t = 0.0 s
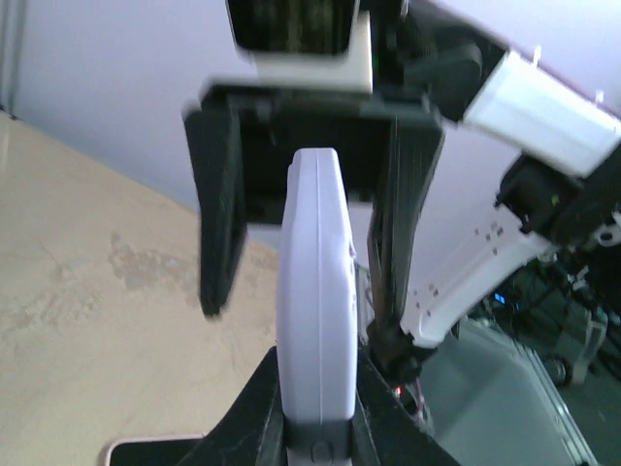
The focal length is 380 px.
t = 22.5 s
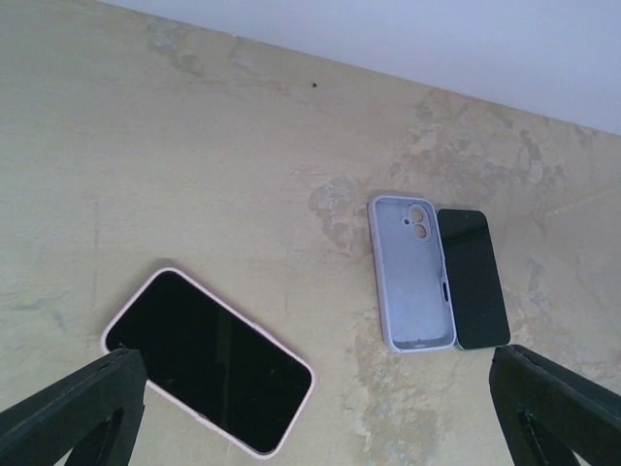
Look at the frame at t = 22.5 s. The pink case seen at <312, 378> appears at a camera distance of 30 centimeters.
